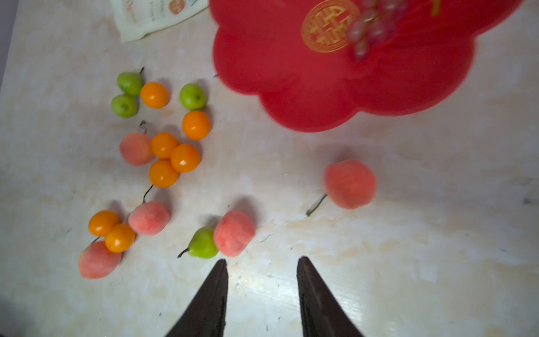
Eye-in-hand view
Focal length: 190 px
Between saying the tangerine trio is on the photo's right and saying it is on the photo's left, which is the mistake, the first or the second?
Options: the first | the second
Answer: the first
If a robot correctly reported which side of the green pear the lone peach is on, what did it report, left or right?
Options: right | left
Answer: right
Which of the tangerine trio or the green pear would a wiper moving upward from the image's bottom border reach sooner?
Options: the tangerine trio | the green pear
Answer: the green pear
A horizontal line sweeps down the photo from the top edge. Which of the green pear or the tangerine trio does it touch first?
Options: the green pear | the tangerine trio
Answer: the tangerine trio
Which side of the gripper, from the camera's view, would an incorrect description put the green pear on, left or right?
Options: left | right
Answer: right
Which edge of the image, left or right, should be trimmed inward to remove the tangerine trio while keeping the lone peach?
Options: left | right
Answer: left
